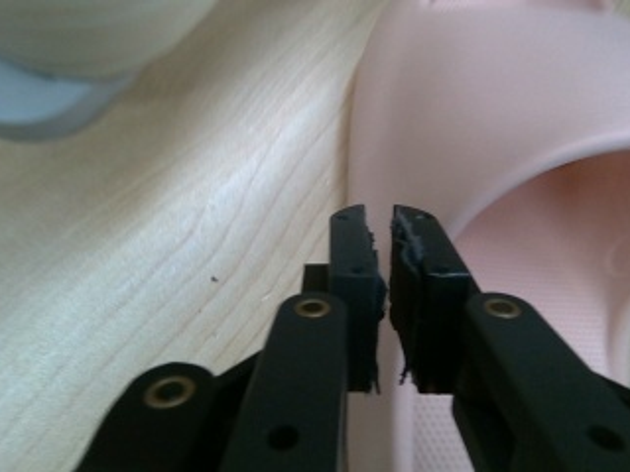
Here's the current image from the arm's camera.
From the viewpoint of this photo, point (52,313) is 0.126 meters away.
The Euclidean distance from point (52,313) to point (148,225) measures 0.037 meters.
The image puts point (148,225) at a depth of 0.139 meters.
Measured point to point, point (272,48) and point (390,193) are 0.085 meters apart.
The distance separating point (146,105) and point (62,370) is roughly 0.089 meters.
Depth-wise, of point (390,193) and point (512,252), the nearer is point (390,193).
